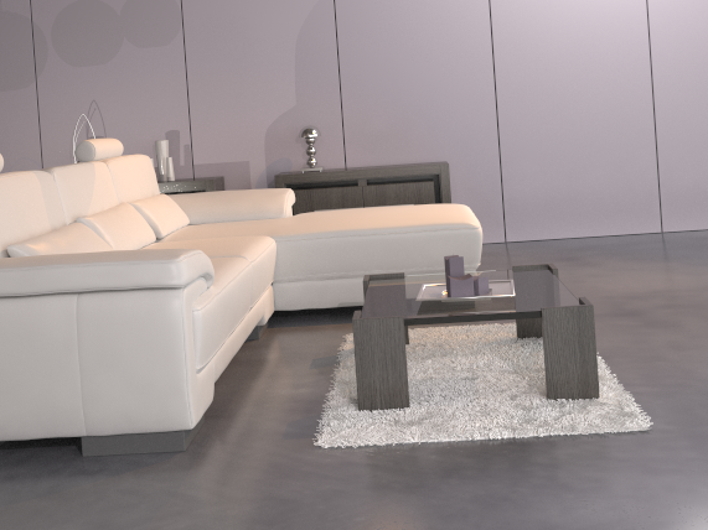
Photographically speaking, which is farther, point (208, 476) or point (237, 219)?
point (237, 219)

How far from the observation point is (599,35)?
22.7ft

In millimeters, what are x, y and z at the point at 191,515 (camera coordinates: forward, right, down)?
(2557, -366, 560)

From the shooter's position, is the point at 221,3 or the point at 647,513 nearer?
the point at 647,513

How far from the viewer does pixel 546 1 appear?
6910mm

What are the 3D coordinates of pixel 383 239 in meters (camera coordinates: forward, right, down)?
(4.73, 0.13, -0.11)

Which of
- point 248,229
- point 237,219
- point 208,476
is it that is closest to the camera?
point 208,476

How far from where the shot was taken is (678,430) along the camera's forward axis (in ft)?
9.61

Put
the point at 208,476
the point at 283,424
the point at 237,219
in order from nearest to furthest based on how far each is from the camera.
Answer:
the point at 208,476 → the point at 283,424 → the point at 237,219

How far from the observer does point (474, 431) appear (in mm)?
3025

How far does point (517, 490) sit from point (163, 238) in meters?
2.66

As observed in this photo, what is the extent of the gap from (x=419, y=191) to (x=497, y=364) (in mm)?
3045

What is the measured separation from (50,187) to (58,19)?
11.5ft

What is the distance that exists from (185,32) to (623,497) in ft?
17.3

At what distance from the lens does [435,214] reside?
4.95 meters

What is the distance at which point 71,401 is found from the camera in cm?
301

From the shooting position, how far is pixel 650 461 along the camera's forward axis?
270cm

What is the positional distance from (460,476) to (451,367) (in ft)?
3.48

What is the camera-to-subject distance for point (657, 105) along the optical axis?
22.9ft

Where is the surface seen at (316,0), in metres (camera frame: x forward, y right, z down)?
(6.98, -0.24, -1.71)

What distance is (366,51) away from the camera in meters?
7.01

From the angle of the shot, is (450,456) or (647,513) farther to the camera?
(450,456)

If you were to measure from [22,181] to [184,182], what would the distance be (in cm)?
308
